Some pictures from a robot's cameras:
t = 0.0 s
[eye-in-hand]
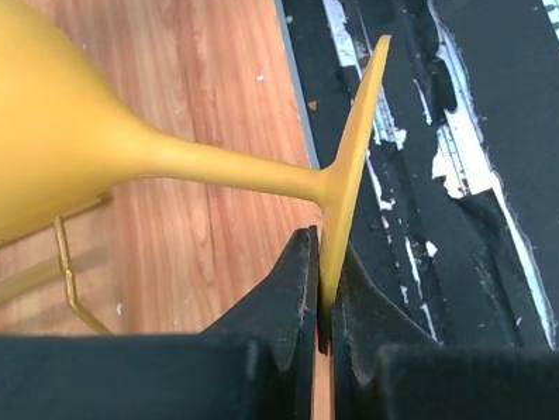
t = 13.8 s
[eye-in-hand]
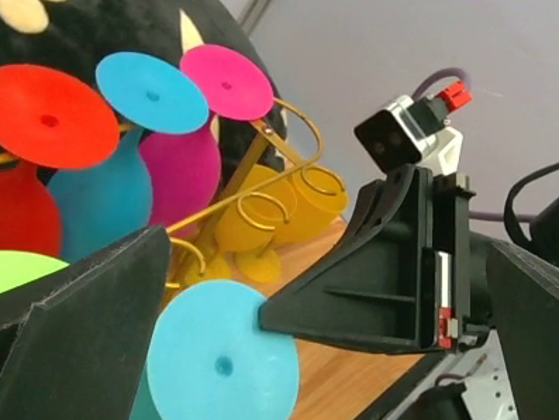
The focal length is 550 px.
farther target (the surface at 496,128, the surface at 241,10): surface at 241,10
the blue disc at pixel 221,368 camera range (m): 0.25
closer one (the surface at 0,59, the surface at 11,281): surface at 11,281
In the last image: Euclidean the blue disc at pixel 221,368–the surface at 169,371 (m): 0.03
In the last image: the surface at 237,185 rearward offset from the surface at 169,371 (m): 0.23
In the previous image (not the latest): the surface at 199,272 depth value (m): 0.33
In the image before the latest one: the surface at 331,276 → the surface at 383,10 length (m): 0.25
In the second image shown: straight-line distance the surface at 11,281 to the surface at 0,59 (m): 0.31
